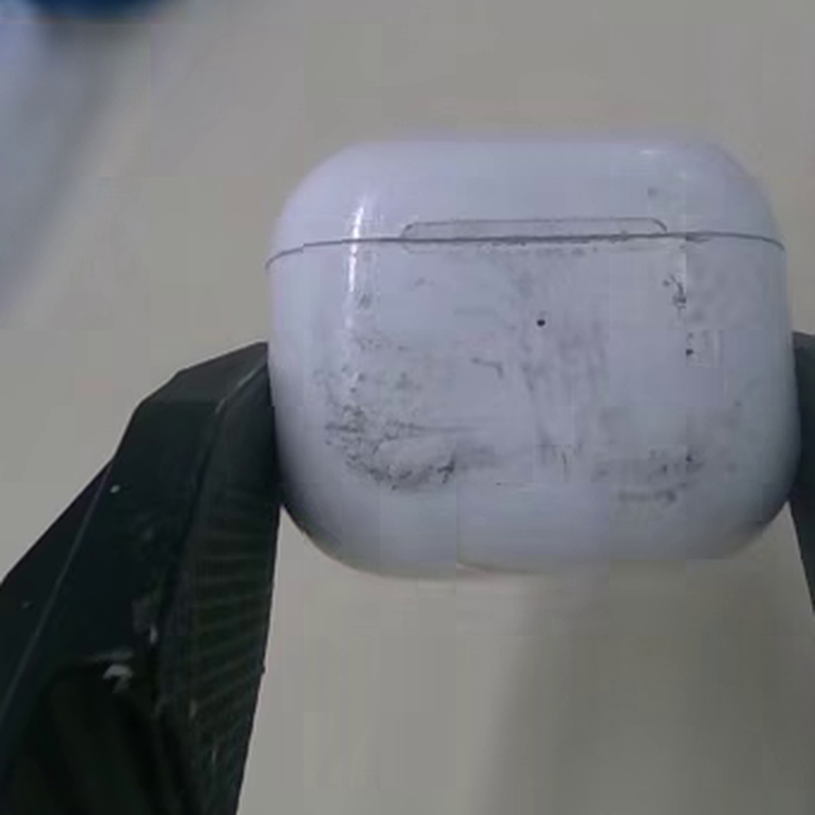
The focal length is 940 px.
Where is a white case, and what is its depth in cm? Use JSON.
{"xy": [534, 374], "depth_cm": 8.3}
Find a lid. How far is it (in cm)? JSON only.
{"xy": [517, 190], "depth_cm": 8.7}
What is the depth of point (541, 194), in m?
0.09
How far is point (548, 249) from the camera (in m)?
0.09
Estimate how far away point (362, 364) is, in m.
0.08
